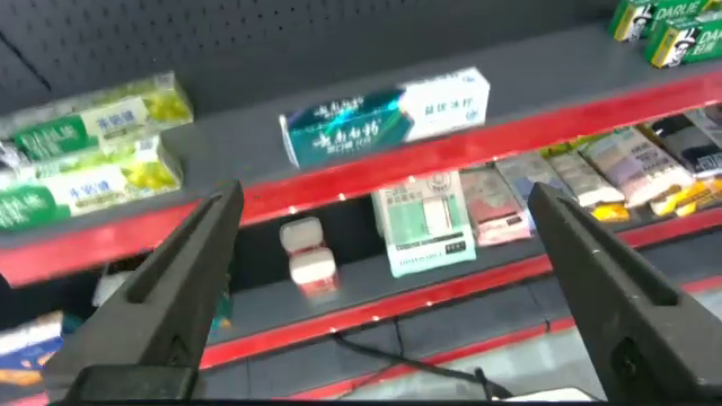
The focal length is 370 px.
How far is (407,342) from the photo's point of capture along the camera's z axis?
3.313 feet

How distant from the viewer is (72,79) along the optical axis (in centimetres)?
52.5

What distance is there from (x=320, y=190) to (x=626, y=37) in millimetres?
438

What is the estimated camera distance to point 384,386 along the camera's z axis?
3.490 feet

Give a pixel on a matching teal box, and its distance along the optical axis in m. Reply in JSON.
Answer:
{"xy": [384, 113], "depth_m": 0.372}

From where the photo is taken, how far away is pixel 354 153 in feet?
1.30

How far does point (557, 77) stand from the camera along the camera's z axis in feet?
1.41

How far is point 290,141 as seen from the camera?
14.55 inches

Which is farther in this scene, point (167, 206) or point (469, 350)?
point (469, 350)

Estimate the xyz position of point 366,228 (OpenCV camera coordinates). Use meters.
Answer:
(0.014, 0.035, 0.806)

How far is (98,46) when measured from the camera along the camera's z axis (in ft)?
1.66

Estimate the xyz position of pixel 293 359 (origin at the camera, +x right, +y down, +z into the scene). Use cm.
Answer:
(-17.6, 39.2, 98.1)

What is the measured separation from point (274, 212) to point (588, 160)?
77.6 cm

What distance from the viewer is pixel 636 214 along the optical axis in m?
0.79

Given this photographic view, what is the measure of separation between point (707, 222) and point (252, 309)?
0.98 metres

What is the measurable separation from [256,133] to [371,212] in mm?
422

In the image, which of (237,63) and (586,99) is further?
(237,63)

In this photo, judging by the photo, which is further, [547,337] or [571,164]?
[547,337]
